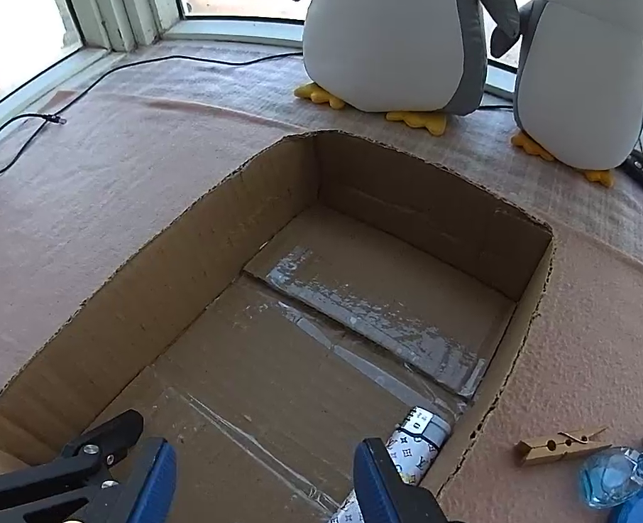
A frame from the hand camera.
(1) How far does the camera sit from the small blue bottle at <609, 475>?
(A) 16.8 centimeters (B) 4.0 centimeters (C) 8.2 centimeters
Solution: A
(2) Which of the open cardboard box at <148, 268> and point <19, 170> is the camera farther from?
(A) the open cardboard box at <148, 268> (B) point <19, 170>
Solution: B
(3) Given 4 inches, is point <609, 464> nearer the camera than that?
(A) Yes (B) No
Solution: B
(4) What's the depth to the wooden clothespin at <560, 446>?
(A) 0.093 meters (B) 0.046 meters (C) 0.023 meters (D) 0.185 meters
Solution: D
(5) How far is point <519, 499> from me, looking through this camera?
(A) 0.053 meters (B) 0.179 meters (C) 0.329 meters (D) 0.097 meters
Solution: B
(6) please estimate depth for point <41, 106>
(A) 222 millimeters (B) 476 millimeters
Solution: B
